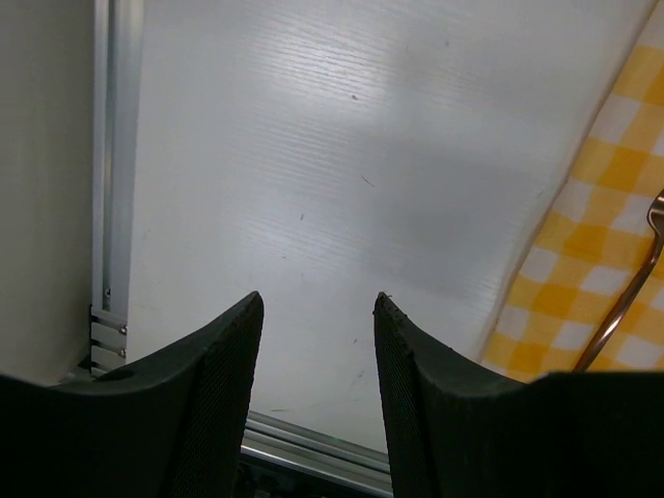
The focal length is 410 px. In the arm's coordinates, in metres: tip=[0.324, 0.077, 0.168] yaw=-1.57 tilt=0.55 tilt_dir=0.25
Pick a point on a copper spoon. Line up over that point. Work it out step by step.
Copper spoon: at (656, 213)
Going straight down, the gripper lands at: (356, 203)
Error right in the image ≈ 0.196 m
Error up in the image ≈ 0.004 m
Image right, in the arm's axes = (cos(yaw), sin(yaw)) = (cos(-1.57), sin(-1.57)) = (0.001, -1.000)
Image up, in the arm's axes = (-sin(yaw), cos(yaw)) = (1.000, 0.001)
Move = error right * image right + error up * image up = 0.196 * (0.001, -1.000) + 0.004 * (1.000, 0.001) = (0.004, -0.196) m
New position = tip + move = (0.324, 0.077) + (0.004, -0.196) = (0.328, -0.119) m
Length of the move = sqrt(0.004^2 + (-0.196)^2) = 0.196 m
Lined up before the move (within 0.02 m)? 0.196 >= 0.02, so no
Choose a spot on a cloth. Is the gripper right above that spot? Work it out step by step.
Cloth: at (593, 239)
Going straight down, the gripper lands at: (356, 203)
Error right in the image ≈ 0.159 m
Error up in the image ≈ -0.014 m
Image right, in the arm's axes = (cos(yaw), sin(yaw)) = (cos(-1.57), sin(-1.57)) = (0.001, -1.000)
Image up, in the arm's axes = (-sin(yaw), cos(yaw)) = (1.000, 0.001)
Move = error right * image right + error up * image up = 0.159 * (0.001, -1.000) + (-0.014) * (1.000, 0.001) = (-0.014, -0.159) m
New position = tip + move = (0.324, 0.077) + (-0.014, -0.159) = (0.310, -0.082) m
Length of the move = sqrt((-0.014)^2 + (-0.159)^2) = 0.160 m
Lined up (within 0.02 m)? 0.160 >= 0.02, so no
